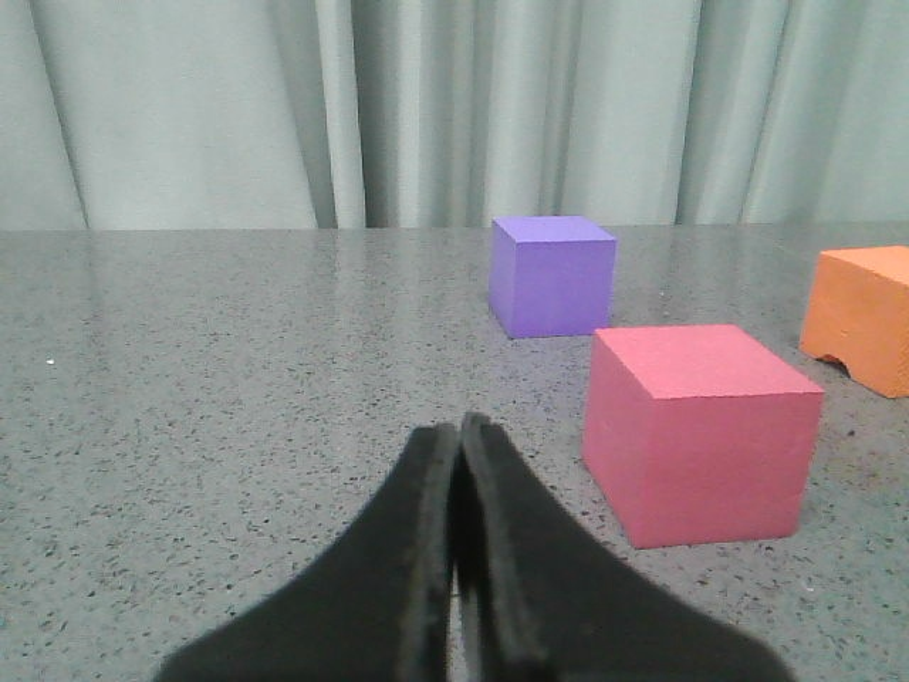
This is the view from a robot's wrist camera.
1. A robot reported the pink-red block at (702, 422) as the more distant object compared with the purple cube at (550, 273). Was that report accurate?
no
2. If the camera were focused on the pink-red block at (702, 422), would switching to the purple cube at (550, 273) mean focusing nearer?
no
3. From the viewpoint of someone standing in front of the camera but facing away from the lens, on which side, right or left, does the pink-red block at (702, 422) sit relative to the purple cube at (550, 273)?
right
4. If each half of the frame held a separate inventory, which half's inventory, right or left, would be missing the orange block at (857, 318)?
left
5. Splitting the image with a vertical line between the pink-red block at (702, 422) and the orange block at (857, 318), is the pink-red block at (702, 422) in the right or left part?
left
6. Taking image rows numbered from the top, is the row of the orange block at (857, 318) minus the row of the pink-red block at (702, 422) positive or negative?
negative
